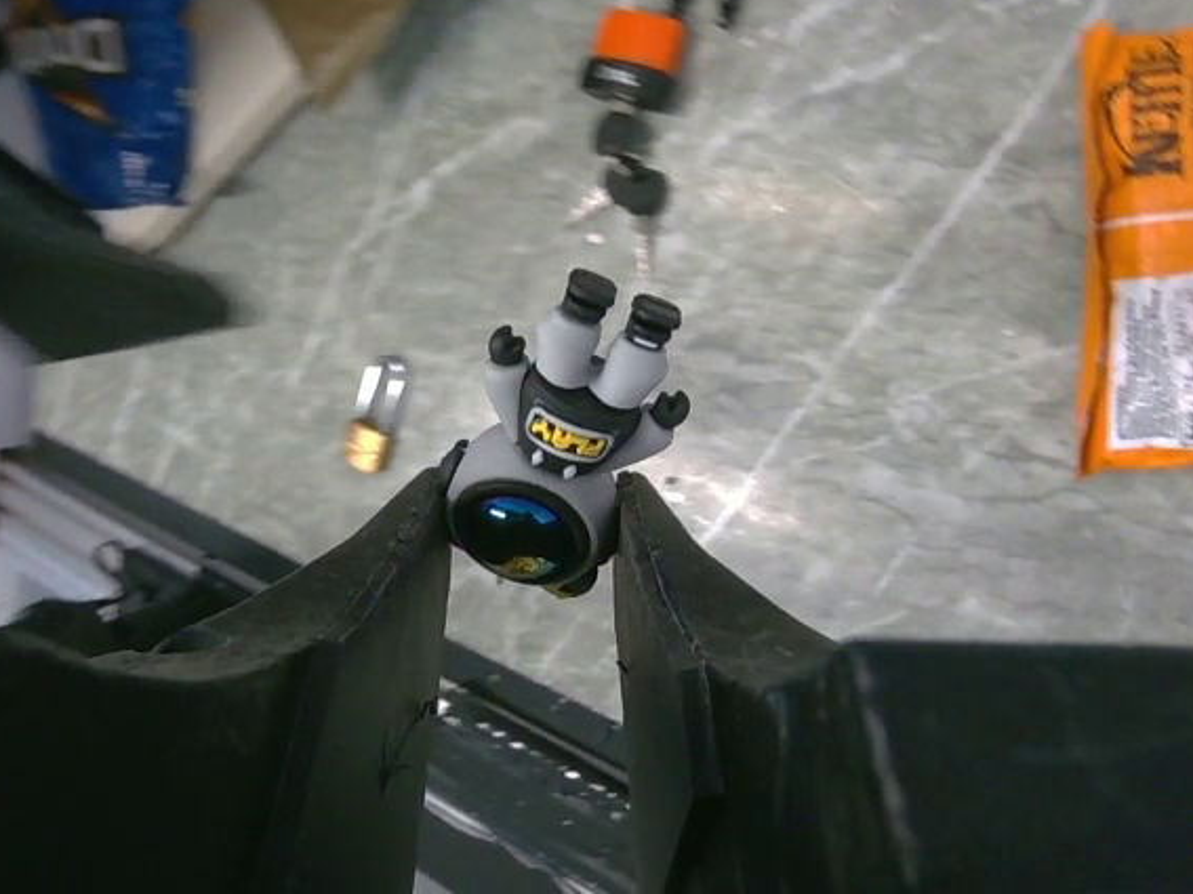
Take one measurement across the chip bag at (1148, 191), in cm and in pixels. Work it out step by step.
Physical size ≈ 16.1 cm
Opposite edges: (1148, 34), (1148, 468)
Size in the image = 468 − 34 = 434 px
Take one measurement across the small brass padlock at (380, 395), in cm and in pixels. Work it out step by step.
Physical size ≈ 7.6 cm
Opposite edges: (362, 472), (391, 355)
Size in the image = √((391 − 362)² + (472 − 355)²) = 121 px
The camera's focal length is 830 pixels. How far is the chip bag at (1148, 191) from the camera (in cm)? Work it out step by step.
Depth = focal length × physical size / size in the image = 830 × 16.1 / 434 = 30.8 cm
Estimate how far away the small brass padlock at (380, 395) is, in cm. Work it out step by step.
Depth = focal length × physical size / size in the image = 830 × 7.6 / 121 = 52.1 cm
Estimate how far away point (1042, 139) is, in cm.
33.9
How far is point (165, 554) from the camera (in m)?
0.64
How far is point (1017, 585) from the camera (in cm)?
35.5
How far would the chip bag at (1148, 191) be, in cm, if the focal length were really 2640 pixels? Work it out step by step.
Depth = focal length × physical size / size in the image = 2640 × 16.1 / 434 = 97.9 cm
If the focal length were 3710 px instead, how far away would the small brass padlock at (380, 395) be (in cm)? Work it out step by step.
Depth = focal length × physical size / size in the image = 3710 × 7.6 / 121 = 233.0 cm
